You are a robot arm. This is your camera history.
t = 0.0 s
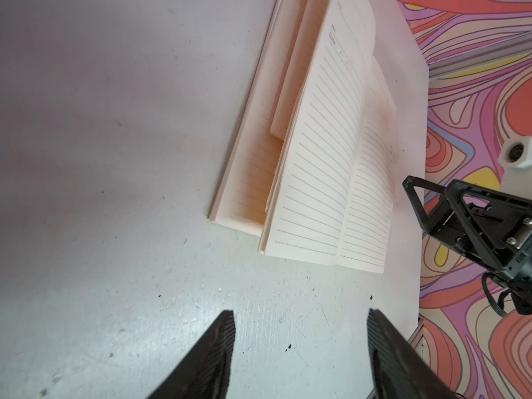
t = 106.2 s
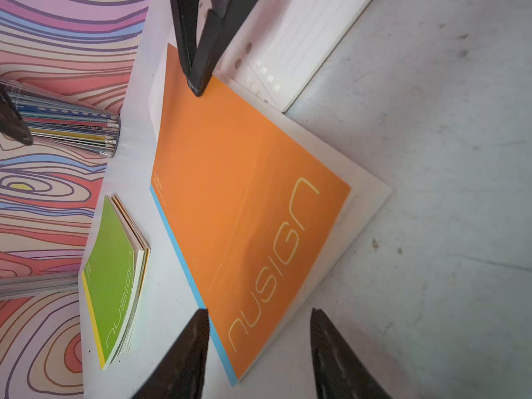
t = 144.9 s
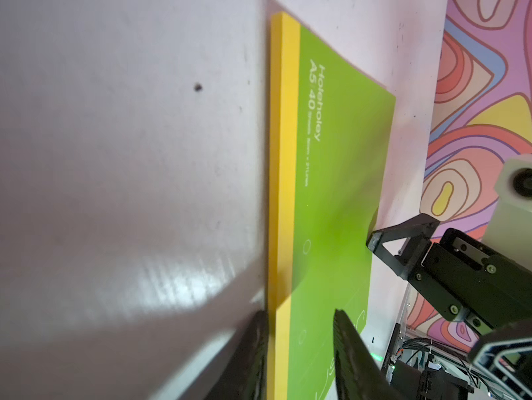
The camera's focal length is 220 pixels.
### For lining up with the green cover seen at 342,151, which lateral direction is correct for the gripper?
right

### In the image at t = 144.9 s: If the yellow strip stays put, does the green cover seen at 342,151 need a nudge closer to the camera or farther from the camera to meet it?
closer

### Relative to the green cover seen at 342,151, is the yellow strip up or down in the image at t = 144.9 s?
up

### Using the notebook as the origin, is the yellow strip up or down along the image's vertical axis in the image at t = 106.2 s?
down

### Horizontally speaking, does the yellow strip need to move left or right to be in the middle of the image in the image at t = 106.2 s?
right

